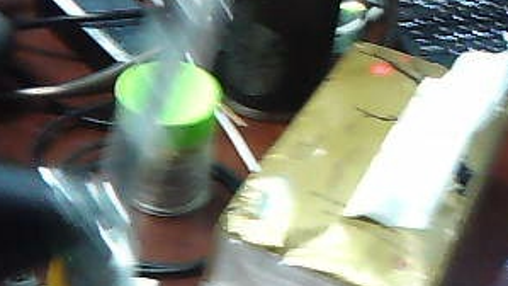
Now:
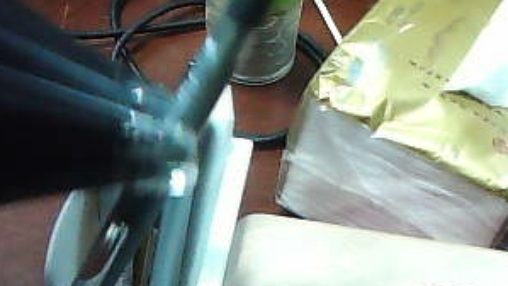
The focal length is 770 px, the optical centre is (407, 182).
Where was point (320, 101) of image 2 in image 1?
[229, 235]
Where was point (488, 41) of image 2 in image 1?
[379, 168]
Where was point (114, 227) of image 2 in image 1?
out of view
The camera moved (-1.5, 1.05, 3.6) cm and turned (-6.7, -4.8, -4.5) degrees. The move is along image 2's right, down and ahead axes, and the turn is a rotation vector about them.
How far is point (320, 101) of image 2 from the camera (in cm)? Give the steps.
Same point in image 1: (229, 235)
Lens distortion: small
With the camera's turn undone = (229, 235) rotated by (6.7, 4.8, 4.5) degrees = (296, 133)
Parallax in y = 133 - 101 = 32 px
Pixels from centre = 133 - 182 = -49 px
Depth = (focal length * move down - pixels from centre * move ahead) / parallax = (770 * 1.05 - (-49) * 3.6) / 32 = (808.5 - (-176.4)) / 32 = 984.9 / 32 = 30.8 cm
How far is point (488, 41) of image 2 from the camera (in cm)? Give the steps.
Same point in image 1: (379, 168)
Lens distortion: small
With the camera's turn undone = (379, 168) rotated by (6.7, 4.8, 4.5) degrees = (448, 78)
Parallax in x = 448 - 488 = -40 px
Pixels from centre = 448 - 407 = 41 px
Depth = (focal length * move right - pixels from centre * move ahead) / parallax = (770 * (-1.5) - 41 * 3.6) / (-40) = (-1155 - 147.6) / (-40) = -1302.6 / (-40) = 32.6 cm
